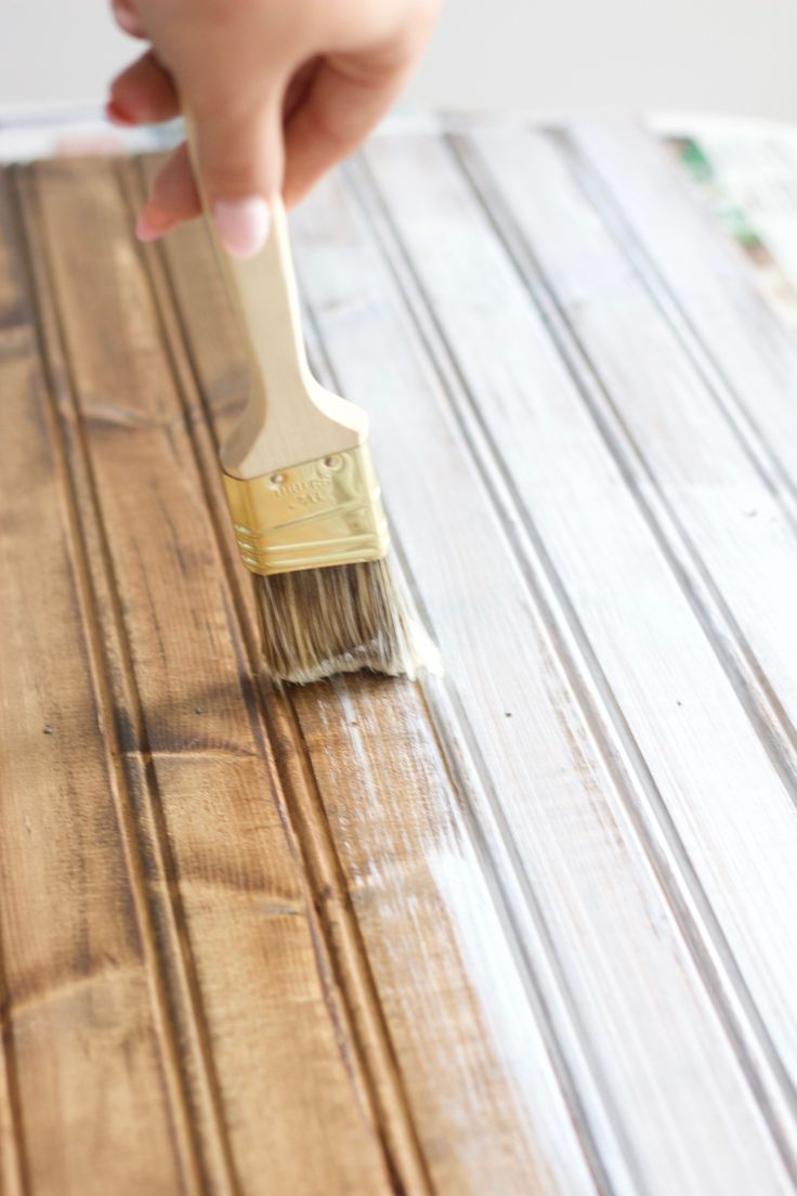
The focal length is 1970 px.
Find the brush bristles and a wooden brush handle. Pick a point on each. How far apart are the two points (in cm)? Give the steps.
Brush bristles: at (338, 624), depth ≈ 64.9 cm
Wooden brush handle: at (278, 363), depth ≈ 59.0 cm
Difference in the image plane ≈ 8.1 cm
Depth difference = 64.9 - 59.0 = 5.9 cm
Total distance = √(difference in the image plane² + depth difference²) = √(8.1² + 5.9²) = 10.0 cm
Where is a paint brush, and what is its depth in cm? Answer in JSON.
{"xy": [311, 495], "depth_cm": 61.6}
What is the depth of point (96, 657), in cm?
67.5
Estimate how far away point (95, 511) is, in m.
0.728
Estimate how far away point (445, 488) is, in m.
0.740
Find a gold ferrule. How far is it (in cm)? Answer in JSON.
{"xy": [310, 515], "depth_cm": 61.9}
